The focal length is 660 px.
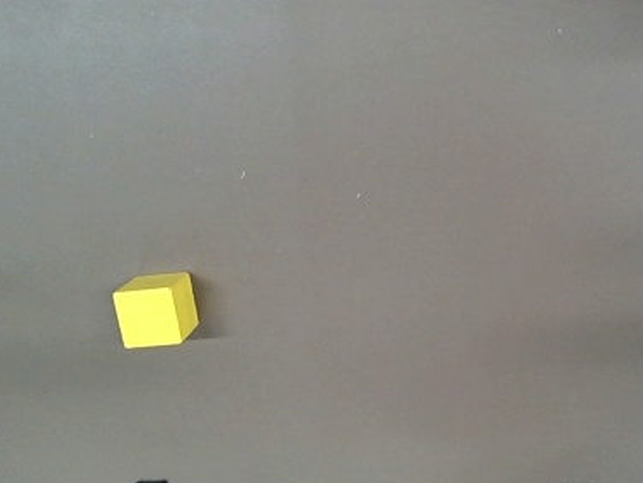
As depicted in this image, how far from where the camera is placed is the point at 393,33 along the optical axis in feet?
1.733

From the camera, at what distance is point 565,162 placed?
530mm

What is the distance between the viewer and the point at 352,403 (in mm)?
610

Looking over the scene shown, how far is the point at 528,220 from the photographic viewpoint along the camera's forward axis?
0.546 m

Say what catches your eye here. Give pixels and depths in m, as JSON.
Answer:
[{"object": "block", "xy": [152, 313], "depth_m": 0.564}]

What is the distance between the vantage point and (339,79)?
0.543 meters

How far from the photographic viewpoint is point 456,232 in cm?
55.8

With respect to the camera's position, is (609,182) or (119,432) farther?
(119,432)

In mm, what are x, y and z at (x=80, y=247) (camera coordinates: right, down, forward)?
(-209, 6, 613)

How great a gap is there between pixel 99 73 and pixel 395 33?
9.66 inches

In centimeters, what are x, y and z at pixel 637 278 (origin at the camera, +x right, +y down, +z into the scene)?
(27.5, 3.2, 54.2)

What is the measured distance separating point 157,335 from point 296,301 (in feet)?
0.392

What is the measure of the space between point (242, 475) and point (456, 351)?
24.3cm

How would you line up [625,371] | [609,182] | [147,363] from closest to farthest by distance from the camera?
[609,182] < [625,371] < [147,363]

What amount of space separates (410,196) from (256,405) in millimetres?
245

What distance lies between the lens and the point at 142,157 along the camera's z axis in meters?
0.585

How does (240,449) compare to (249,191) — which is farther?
(240,449)

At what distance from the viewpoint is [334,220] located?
1.876 ft
